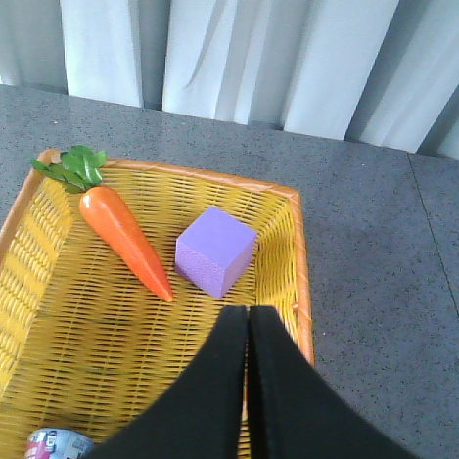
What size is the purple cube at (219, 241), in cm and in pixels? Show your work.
True size ≈ 8.0 cm
Edges: (193, 281), (235, 218)
Size in the image = √((235 − 193)² + (281 − 218)²) = 76 px
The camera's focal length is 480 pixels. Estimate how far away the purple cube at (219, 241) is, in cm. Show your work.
Distance from the camera = focal length × true size / size in the image = 480 × 8.0 / 76 = 50.5 cm
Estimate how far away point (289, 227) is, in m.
0.531
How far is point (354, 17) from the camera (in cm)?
58.4
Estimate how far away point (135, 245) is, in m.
0.487
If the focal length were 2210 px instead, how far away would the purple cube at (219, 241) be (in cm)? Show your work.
Distance from the camera = focal length × true size / size in the image = 2210 × 8.0 / 76 = 232.6 cm
